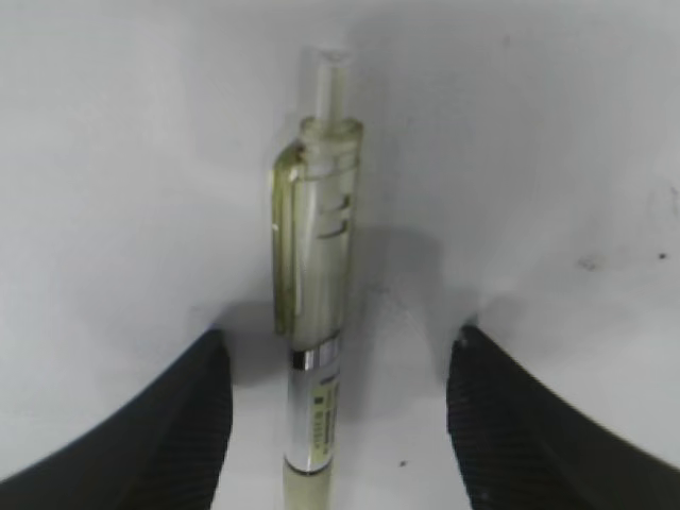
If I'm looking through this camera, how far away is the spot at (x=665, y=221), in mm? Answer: 102
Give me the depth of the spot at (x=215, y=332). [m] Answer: 0.114
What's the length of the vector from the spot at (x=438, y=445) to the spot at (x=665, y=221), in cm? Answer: 7.6
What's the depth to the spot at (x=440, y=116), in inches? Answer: 3.6
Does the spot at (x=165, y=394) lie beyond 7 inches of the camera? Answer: No.
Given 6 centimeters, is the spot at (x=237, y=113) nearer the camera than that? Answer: No.
